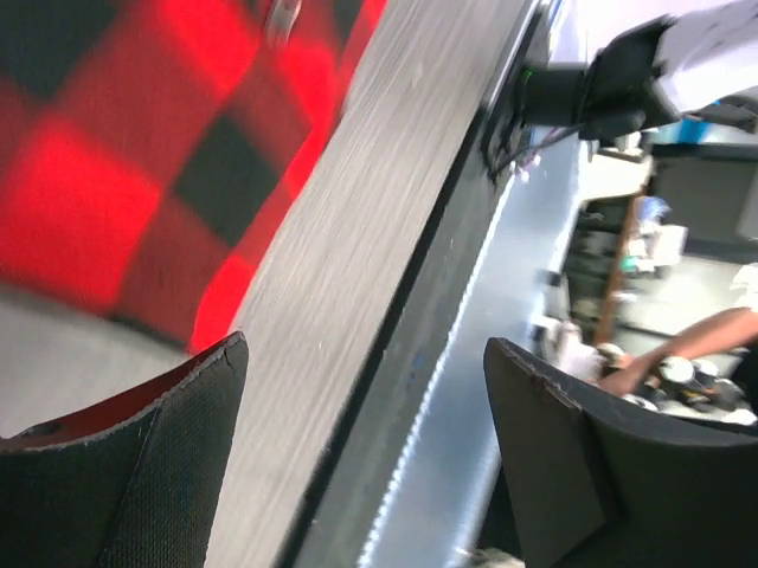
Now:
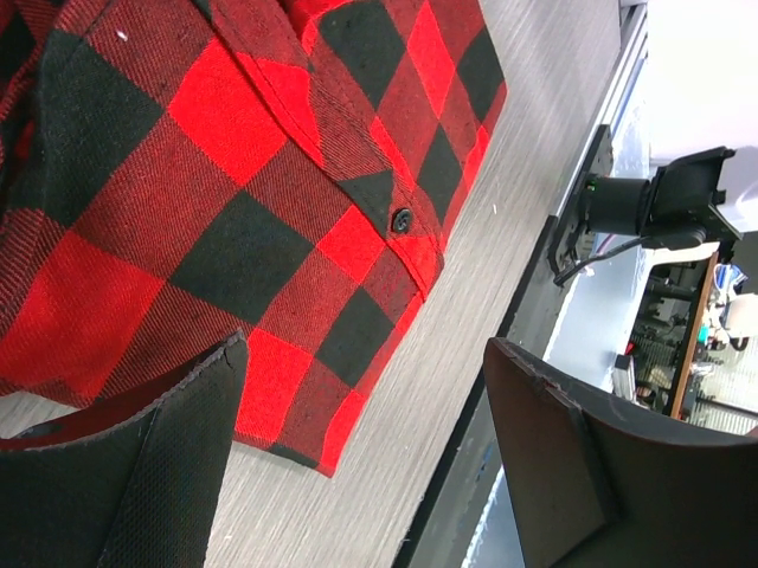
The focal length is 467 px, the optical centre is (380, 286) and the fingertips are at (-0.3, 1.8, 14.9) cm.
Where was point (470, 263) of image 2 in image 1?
[390, 133]
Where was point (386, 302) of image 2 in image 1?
[267, 137]
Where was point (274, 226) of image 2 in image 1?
out of view
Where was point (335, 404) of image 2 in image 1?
[209, 268]
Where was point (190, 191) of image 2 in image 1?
out of view
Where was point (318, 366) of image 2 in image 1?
[175, 207]
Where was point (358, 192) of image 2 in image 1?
out of view
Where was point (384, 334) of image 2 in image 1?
[269, 183]
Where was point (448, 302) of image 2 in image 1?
[364, 175]
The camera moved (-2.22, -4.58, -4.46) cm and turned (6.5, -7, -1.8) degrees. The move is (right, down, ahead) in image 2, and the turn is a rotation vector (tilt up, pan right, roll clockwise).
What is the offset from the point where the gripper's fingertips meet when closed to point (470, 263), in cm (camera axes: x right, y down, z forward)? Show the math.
In image 1: (390, 133)
Lens distortion: small
With the camera's turn undone = (390, 133) rotated by (-6.5, 7, 1.8) degrees = (450, 190)
Shift in y = 190 - 263 = -73 px
Pixels from centre = 190 - 286 = -96 px
Depth = (focal length · move down - pixels from centre · move ahead) / shift = (467 · (-4.58) - (-96) · (-4.46)) / (-73) = (-2138.86 - 428.16) / (-73) = -2567.02 / (-73) = 35.2 cm
Right of the camera = (x - centre x) · depth / focal length = (470 - 380) · 35.2 / 467 = 6.8 cm
Down from the camera = (y - centre y) · depth / focal length = (263 - 286) · 35.2 / 467 = -1.7 cm
From the fingertips = (right, down, depth) - fingertips = (6.8, -1.7, 35.2) - (-0.3, 1.8, 14.9) = (7.1, -3.5, 20.3) cm
Would closing now pinch that exact spot? no
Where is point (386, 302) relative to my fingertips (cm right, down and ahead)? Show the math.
In image 1: (267, 137)
Lens distortion: small
With the camera's turn undone = (267, 137) rotated by (-6.5, 7, 1.8) degrees = (332, 194)
Shift in y = 194 - 302 = -108 px
Pixels from centre = 194 - 286 = -92 px
Depth = (focal length · move down - pixels from centre · move ahead) / shift = (467 · (-4.58) - (-92) · (-4.46)) / (-108) = (-2138.86 - 410.32) / (-108) = -2549.18 / (-108) = 23.6 cm
Right of the camera = (x - centre x) · depth / focal length = (386 - 380) · 23.6 / 467 = 0.3 cm
Down from the camera = (y - centre y) · depth / focal length = (302 - 286) · 23.6 / 467 = 0.8 cm
From the fingertips = (right, down, depth) - fingertips = (0.3, 0.8, 23.6) - (-0.3, 1.8, 14.9) = (0.6, -1.0, 8.7) cm
Would closing now pinch that exact spot? no
